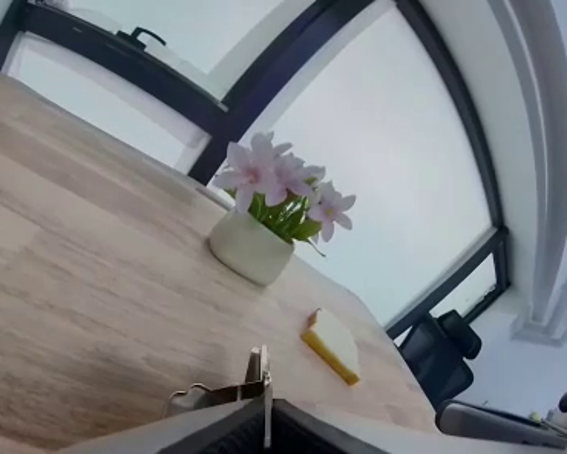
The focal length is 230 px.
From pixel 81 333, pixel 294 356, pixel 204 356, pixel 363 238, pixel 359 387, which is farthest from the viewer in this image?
pixel 363 238

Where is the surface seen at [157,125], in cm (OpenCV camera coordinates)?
(-42.2, -37.0, 73.6)

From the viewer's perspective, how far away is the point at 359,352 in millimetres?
410

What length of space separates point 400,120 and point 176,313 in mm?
1139

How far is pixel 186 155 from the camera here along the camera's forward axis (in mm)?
805

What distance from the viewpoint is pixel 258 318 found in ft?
0.87

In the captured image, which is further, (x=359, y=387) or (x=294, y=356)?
(x=359, y=387)

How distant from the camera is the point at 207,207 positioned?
1.506 ft

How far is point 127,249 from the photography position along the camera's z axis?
20.3 centimetres

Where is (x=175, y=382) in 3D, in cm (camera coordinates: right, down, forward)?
(-7.4, 10.3, 12.3)

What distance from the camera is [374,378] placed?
0.36 metres

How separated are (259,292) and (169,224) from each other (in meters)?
0.16

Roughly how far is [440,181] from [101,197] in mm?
1410

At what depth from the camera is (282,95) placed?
0.83 m

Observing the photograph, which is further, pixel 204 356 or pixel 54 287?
pixel 204 356

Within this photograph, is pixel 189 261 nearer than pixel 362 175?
Yes

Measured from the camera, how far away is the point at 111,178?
0.29 metres

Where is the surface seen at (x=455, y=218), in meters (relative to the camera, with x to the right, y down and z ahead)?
(1.065, -0.100, 1.296)

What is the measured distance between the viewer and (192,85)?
0.70 m

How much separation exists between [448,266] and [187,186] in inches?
68.37

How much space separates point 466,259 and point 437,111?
3.434 feet

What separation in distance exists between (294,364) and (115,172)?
375 mm

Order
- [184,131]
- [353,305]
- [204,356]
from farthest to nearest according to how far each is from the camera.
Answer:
[184,131], [353,305], [204,356]
